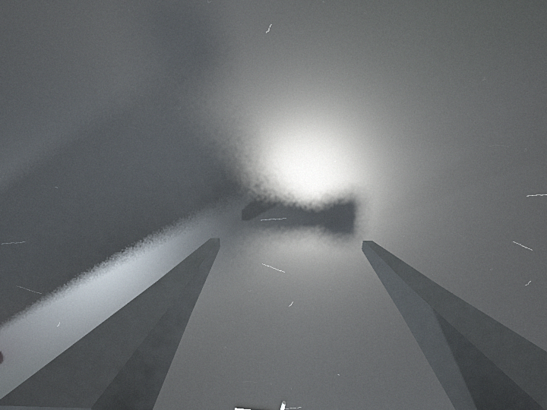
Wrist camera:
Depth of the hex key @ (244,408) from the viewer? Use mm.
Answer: ~230 mm
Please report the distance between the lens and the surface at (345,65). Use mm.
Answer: ~149 mm
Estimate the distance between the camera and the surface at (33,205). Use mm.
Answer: ~171 mm
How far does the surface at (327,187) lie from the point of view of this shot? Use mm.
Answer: ~171 mm
